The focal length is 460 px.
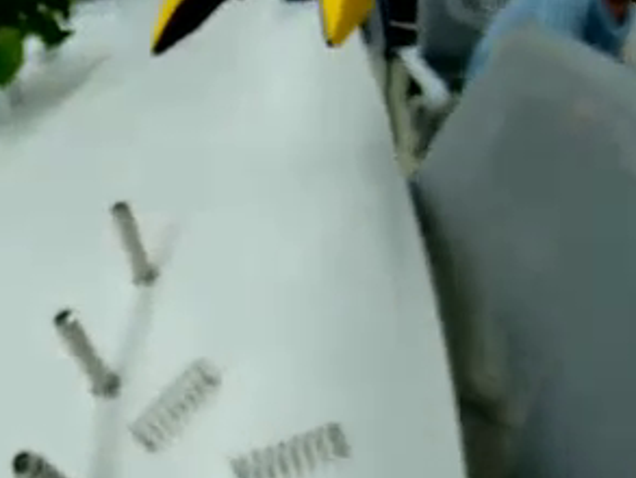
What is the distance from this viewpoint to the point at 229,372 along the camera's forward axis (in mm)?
231

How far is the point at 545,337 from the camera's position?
0.214 m

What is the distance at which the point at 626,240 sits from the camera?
18.6 cm

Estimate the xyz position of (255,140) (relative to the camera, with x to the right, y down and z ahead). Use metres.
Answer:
(-0.058, -0.095, 0.429)

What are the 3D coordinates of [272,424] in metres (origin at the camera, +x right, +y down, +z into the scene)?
(-0.021, 0.088, 0.207)

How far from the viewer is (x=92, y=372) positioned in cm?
20.7

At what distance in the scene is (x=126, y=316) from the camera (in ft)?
0.862

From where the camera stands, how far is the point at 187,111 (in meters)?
0.495

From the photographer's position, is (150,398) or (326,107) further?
(326,107)

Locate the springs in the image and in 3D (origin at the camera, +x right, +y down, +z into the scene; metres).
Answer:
(174, 405), at (-0.072, 0.084, 0.215)

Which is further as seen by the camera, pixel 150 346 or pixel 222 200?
pixel 222 200

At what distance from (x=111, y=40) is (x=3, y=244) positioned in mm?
697

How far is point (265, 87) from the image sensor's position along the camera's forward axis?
1.765ft

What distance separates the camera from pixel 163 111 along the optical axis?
0.502m

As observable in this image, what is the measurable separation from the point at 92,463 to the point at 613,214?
0.287m

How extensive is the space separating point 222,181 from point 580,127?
0.272 metres

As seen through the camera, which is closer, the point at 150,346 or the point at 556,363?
the point at 556,363

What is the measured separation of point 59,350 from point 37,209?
0.182m
